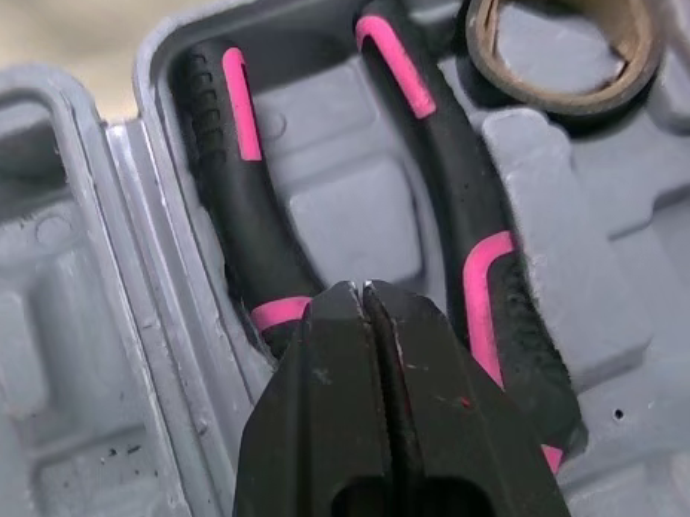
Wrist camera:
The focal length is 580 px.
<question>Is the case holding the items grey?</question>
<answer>Yes, it is grey</answer>
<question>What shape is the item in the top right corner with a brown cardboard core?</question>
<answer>Round, like a ring</answer>
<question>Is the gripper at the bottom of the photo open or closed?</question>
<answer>Closed</answer>
<question>Determine the distance from the tape roll at (558,28) to the pink-handled pliers at (451,211).</question>
<answer>~1.8 inches.</answer>
<question>What's the camera's distance to the tape roll at (558,28)?</question>
<answer>~4.8 inches.</answer>
